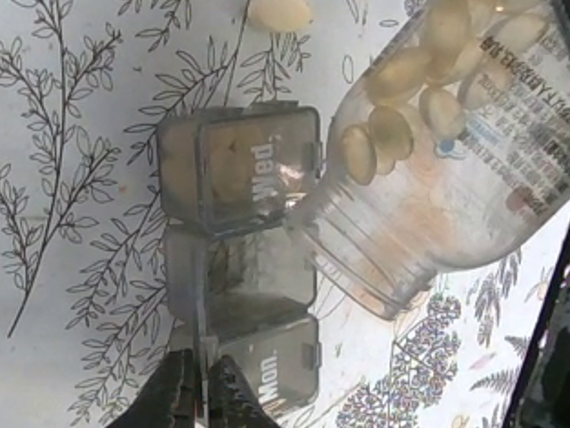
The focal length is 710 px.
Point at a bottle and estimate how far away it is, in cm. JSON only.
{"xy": [458, 135], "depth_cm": 13.8}
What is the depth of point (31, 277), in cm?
17.3
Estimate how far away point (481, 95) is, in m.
0.134
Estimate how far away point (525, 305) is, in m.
0.314
